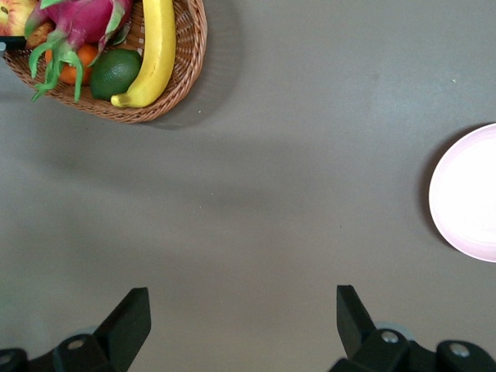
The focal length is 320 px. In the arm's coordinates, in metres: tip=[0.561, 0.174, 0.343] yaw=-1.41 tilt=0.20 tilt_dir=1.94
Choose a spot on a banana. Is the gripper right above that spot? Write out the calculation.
Banana: at (150, 83)
Going straight down, the gripper lands at: (298, 180)
Error right in the image ≈ -0.203 m
Error up in the image ≈ 0.146 m
Image right, in the arm's axes = (cos(yaw), sin(yaw)) = (cos(-1.41), sin(-1.41)) = (0.160, -0.987)
Image up, in the arm's axes = (-sin(yaw), cos(yaw)) = (0.987, 0.160)
Move = error right × image right + error up × image up = -0.203 × (0.160, -0.987) + 0.146 × (0.987, 0.160) = (0.112, 0.224) m
Target = tip + move = (0.561, 0.174) + (0.112, 0.224) = (0.673, 0.398) m
Distance to move = √(0.112² + 0.224²) = 0.250 m
Lined up (within 0.02 m)? 0.250 ≥ 0.02, so no
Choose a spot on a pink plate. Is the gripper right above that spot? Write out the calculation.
Pink plate: at (476, 196)
Going straight down, the gripper lands at: (298, 180)
Error right in the image ≈ 0.253 m
Error up in the image ≈ -0.017 m
Image right, in the arm's axes = (cos(yaw), sin(yaw)) = (cos(-1.41), sin(-1.41)) = (0.160, -0.987)
Image up, in the arm's axes = (-sin(yaw), cos(yaw)) = (0.987, 0.160)
Move = error right × image right + error up × image up = 0.253 × (0.160, -0.987) + (-0.017) × (0.987, 0.160) = (0.024, -0.252) m
Target = tip + move = (0.561, 0.174) + (0.024, -0.252) = (0.585, -0.078) m
Distance to move = √(0.024² + (-0.252)²) = 0.253 m
Lined up (within 0.02 m)? 0.253 ≥ 0.02, so no
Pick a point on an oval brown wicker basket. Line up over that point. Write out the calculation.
Oval brown wicker basket: at (195, 40)
Going straight down, the gripper lands at: (298, 180)
Error right in the image ≈ -0.131 m
Error up in the image ≈ 0.199 m
Image right, in the arm's axes = (cos(yaw), sin(yaw)) = (cos(-1.41), sin(-1.41)) = (0.160, -0.987)
Image up, in the arm's axes = (-sin(yaw), cos(yaw)) = (0.987, 0.160)
Move = error right × image right + error up × image up = -0.131 × (0.160, -0.987) + 0.199 × (0.987, 0.160) = (0.175, 0.161) m
Target = tip + move = (0.561, 0.174) + (0.175, 0.161) = (0.736, 0.335) m
Distance to move = √(0.175² + 0.161²) = 0.238 m
Already lined up (within 0.02 m)? 0.238 ≥ 0.02, so no
